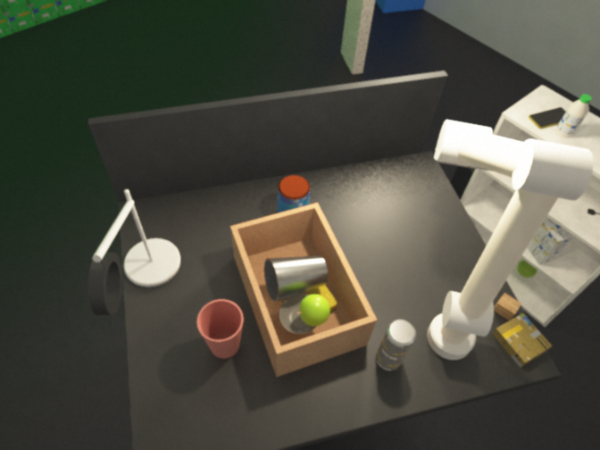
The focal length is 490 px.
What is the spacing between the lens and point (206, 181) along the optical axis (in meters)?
1.330

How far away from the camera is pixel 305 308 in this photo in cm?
94.9

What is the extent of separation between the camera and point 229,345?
936 mm

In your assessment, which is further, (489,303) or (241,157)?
(241,157)

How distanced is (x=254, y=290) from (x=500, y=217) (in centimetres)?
148.3

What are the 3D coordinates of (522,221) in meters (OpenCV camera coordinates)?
(0.326, -0.005, 0.725)

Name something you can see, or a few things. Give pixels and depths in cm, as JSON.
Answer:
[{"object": "cup", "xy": [294, 275], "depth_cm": 98.1}, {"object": "block", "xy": [507, 306], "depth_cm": 106.4}, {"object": "box", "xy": [521, 339], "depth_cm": 102.4}]

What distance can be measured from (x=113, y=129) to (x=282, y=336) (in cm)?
59.7

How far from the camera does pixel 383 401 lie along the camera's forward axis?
962mm

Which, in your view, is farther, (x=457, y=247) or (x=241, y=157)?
(x=241, y=157)

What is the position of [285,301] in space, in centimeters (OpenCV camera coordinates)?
(-3.1, 15.8, 101.9)

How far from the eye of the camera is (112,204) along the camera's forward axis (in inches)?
93.95

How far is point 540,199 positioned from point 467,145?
0.169 m

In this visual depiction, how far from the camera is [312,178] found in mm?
1300

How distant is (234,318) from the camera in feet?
3.212

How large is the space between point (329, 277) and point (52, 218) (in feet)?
5.680

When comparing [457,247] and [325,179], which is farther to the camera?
[325,179]

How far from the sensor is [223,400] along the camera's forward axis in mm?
949
